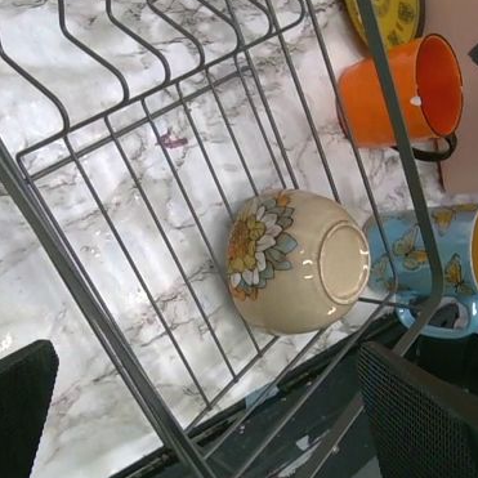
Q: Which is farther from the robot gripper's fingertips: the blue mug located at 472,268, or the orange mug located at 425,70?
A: the orange mug
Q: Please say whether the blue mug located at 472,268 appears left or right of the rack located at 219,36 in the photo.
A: right
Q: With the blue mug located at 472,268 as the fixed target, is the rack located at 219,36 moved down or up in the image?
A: down
